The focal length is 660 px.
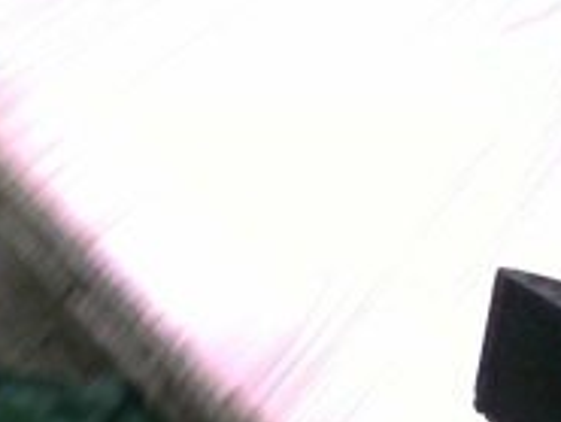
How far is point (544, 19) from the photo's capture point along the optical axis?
1.273 feet

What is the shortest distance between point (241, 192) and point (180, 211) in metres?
0.029

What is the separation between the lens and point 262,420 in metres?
0.249

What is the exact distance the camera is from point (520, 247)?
1.013 feet

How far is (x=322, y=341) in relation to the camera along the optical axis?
0.886ft

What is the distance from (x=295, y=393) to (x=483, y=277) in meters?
0.099

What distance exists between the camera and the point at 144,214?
0.941 ft

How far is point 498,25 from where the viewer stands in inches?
15.02

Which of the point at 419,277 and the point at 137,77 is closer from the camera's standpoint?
the point at 419,277

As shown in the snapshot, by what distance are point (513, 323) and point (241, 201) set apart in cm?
20.9

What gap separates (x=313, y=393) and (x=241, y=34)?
190mm

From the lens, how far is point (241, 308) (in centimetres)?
27.2

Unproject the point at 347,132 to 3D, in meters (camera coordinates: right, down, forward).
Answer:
(0.030, -0.037, 0.328)

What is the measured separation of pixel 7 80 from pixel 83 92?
0.039m

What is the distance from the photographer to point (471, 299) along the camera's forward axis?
29.2 centimetres

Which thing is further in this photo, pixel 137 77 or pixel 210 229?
pixel 137 77

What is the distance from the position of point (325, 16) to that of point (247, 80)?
0.063 metres

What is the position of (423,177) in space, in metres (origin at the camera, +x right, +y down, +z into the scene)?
(0.064, -0.015, 0.320)

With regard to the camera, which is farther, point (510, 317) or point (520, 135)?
point (520, 135)

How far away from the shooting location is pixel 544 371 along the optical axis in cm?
9.1

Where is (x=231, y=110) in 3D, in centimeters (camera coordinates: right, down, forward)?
(-2.5, -4.8, 32.4)

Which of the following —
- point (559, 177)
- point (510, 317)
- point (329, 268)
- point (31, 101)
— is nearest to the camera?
point (510, 317)

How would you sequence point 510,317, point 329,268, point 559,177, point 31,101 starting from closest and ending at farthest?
point 510,317, point 329,268, point 31,101, point 559,177
